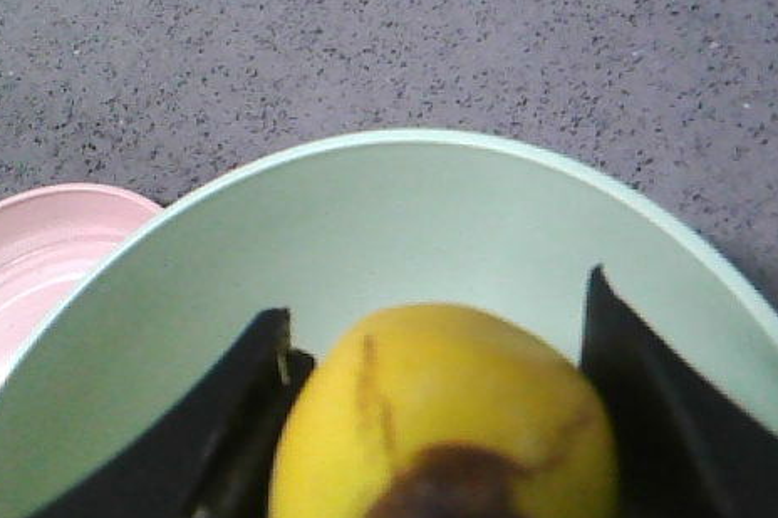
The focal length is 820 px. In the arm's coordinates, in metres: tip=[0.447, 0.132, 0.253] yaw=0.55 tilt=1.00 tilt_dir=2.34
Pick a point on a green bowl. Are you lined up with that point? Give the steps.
Green bowl: at (334, 228)
Spot straight below the gripper: (448, 368)
Error right in the image ≈ -0.051 m
Error up in the image ≈ 0.065 m
Image right, in the arm's axes = (cos(yaw), sin(yaw)) = (cos(0.55), sin(0.55)) = (0.853, 0.523)
Image up, in the arm's axes = (-sin(yaw), cos(yaw)) = (-0.523, 0.853)
Move = error right · image right + error up · image up = -0.051 · (0.853, 0.523) + 0.065 · (-0.523, 0.853) = (-0.077, 0.029) m
Goal = tip + move = (0.447, 0.132) + (-0.077, 0.029) = (0.370, 0.161) m
Distance to move = √((-0.077)² + 0.029²) = 0.082 m
Lined up (within 0.02 m)? 0.082 ≥ 0.02, so no
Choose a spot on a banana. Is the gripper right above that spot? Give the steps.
Banana: at (445, 438)
Spot straight below the gripper: (448, 368)
Error right in the image ≈ 0.012 m
Error up in the image ≈ -0.019 m
Image right, in the arm's axes = (cos(yaw), sin(yaw)) = (cos(0.55), sin(0.55)) = (0.853, 0.523)
Image up, in the arm's axes = (-sin(yaw), cos(yaw)) = (-0.523, 0.853)
Move = error right · image right + error up · image up = 0.012 · (0.853, 0.523) + (-0.019) · (-0.523, 0.853) = (0.020, -0.010) m
Goal = tip + move = (0.447, 0.132) + (0.020, -0.010) = (0.467, 0.122) m
Distance to move = √(0.020² + (-0.010)²) = 0.022 m
Lined up (within 0.02 m)? 0.022 ≥ 0.02, so no
